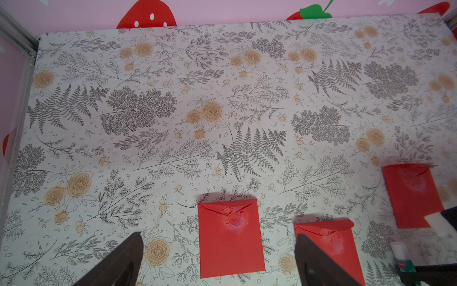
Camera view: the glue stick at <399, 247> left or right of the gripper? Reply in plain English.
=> To bring the tool in line with the glue stick at <399, 247>, nudge it right.
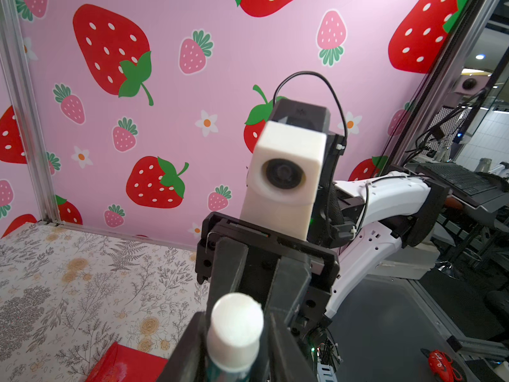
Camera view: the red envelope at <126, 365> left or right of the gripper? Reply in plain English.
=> To bring the tool in line with the red envelope at <126, 365>, nudge it left.
